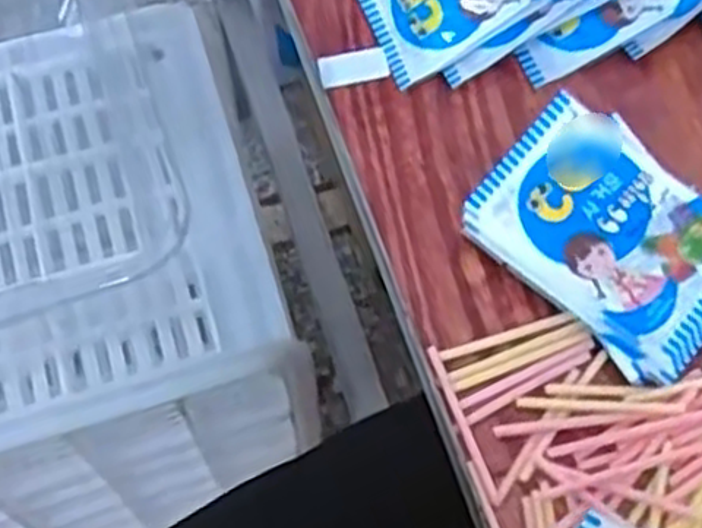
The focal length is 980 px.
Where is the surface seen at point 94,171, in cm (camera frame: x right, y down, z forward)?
(-18.1, -6.5, 69.9)

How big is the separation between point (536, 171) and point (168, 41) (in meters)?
0.43

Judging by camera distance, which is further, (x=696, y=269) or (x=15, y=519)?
(x=15, y=519)

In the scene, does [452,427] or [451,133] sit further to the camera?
[451,133]

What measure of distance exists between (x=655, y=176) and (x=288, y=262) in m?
0.74

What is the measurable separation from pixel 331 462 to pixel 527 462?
0.17 m

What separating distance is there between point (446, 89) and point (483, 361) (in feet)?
0.44

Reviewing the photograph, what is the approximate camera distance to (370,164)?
431 millimetres

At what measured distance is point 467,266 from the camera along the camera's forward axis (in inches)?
16.22

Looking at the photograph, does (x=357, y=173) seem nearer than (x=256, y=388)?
Yes

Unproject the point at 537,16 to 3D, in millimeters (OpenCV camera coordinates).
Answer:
(85, -112, 436)

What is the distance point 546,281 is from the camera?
0.40 m

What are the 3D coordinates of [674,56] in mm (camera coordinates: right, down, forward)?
(155, -99, 455)

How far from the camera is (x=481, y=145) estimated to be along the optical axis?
442 millimetres

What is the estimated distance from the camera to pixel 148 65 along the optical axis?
74.3 cm

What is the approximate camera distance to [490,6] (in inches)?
17.13

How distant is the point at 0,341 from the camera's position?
0.62m

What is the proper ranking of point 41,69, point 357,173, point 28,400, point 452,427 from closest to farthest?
1. point 452,427
2. point 357,173
3. point 28,400
4. point 41,69

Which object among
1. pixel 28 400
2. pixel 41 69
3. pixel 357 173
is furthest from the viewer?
pixel 41 69

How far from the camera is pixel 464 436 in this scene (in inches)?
14.91

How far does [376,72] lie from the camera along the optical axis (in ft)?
1.50

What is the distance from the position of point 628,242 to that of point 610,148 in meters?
0.04

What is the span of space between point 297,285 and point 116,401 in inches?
20.26
